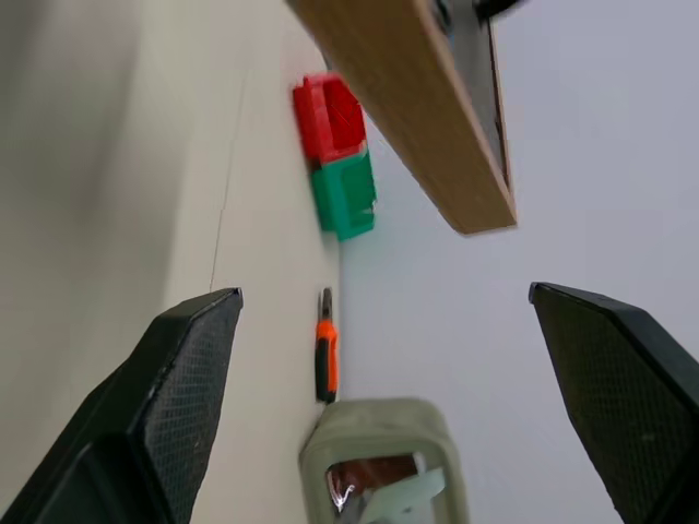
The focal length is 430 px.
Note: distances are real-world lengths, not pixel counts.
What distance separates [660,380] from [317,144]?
0.526 m

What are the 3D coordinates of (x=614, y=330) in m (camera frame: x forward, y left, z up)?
(0.071, -0.045, -0.011)

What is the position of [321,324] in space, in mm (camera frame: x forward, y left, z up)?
(548, 29, -80)

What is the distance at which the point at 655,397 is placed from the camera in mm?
62

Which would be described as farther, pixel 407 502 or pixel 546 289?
pixel 407 502

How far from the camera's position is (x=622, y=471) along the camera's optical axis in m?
0.070

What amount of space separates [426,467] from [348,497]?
0.278 ft

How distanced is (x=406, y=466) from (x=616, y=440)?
40.3 centimetres

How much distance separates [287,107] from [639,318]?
1.666ft

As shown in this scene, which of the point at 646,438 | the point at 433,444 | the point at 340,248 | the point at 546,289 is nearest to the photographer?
the point at 646,438

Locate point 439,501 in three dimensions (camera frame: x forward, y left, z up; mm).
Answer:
(430, -95, -241)

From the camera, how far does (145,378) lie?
6.2 cm

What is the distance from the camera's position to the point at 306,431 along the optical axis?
464 millimetres

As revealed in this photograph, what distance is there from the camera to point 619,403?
7.0cm

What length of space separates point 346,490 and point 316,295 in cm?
23.3

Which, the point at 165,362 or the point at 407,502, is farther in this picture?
the point at 407,502

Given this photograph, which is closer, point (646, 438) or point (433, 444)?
point (646, 438)

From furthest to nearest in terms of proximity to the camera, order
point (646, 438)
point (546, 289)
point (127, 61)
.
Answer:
point (127, 61) → point (546, 289) → point (646, 438)

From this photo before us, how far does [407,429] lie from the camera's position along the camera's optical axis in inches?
17.34

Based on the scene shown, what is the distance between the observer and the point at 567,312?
87 millimetres

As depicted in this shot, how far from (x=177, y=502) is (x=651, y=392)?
0.073 meters

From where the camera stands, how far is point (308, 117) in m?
0.537

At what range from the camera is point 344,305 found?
2.285 ft
